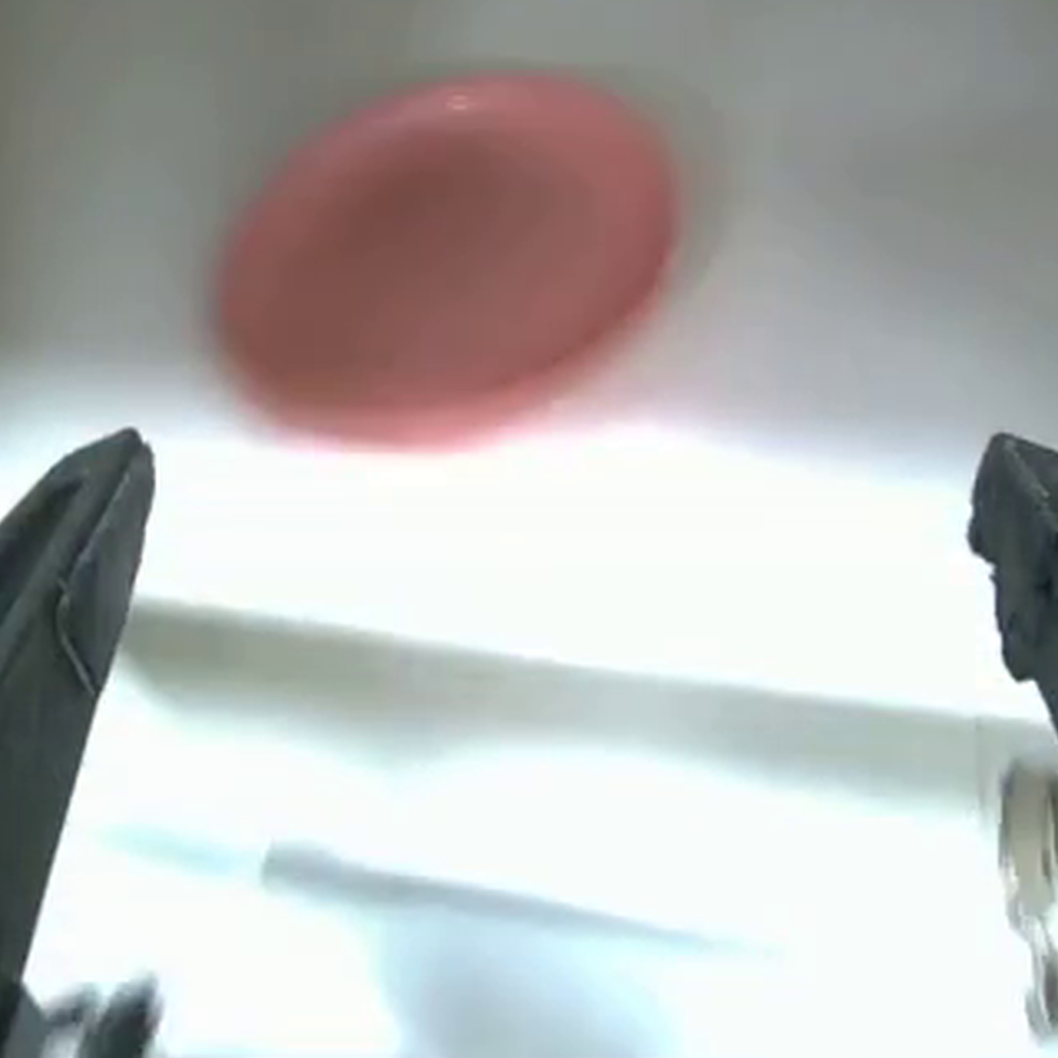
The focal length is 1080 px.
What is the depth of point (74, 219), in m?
0.416
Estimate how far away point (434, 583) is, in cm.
30.9
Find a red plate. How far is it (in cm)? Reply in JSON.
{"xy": [451, 246], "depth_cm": 38.3}
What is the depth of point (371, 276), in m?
0.377
